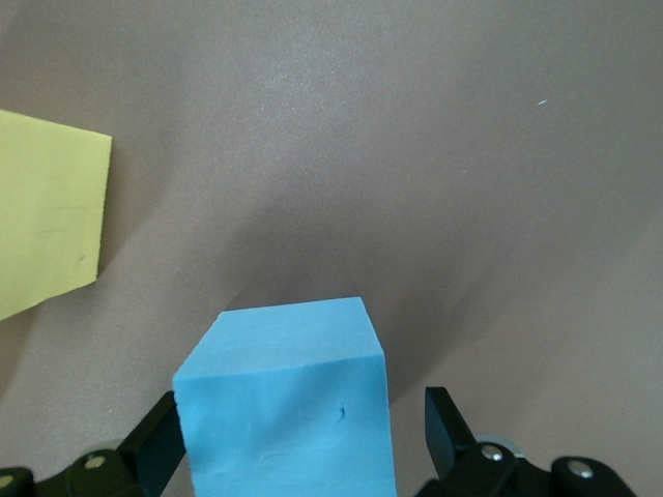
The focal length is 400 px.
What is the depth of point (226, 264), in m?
0.16
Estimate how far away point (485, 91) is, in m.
0.16
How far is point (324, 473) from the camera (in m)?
0.12
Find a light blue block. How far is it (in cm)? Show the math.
Pixel: (282, 398)
Edges: (180, 413), (386, 395)
Span in pixels = √((386 − 180)² + (413 − 395)²) = 207 px
Actual span ≈ 5.8 cm
Depth = focal length × actual span / span in pixels = 400 × 5.8 / 207 = 11.2 cm
